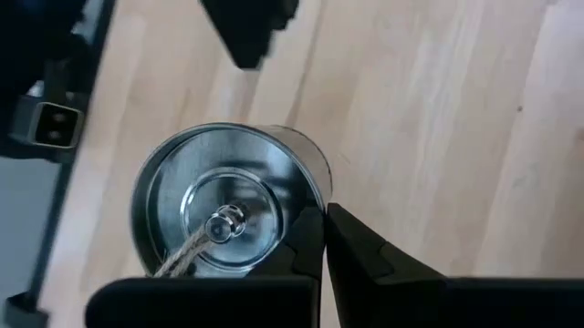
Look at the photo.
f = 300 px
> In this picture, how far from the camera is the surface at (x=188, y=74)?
30.7 centimetres.
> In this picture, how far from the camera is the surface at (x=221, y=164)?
11.1 centimetres.
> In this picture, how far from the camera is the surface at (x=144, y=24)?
31.9 centimetres.
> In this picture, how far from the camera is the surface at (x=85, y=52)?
32.2 centimetres.
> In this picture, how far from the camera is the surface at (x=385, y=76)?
27.3 centimetres.
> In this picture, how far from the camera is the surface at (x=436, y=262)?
25.7 centimetres.
